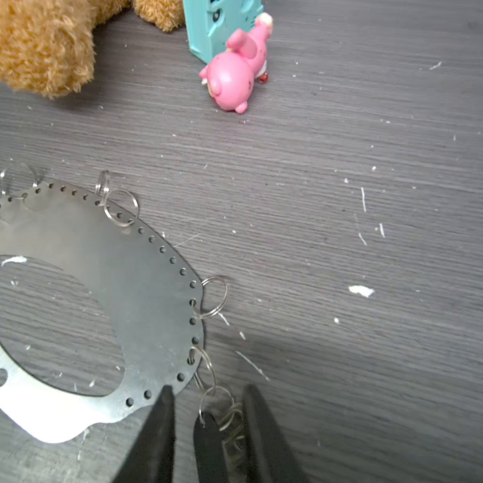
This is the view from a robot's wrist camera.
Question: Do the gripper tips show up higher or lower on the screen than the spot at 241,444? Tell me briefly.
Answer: The gripper tips are higher in the 2D image.

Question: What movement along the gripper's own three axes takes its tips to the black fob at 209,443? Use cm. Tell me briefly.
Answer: 0 centimeters to the right, 4 centimeters down and 1 centimeter forward.

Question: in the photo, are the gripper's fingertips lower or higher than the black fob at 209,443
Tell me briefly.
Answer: In the photo, the gripper's fingertips appear higher than the black fob at 209,443.

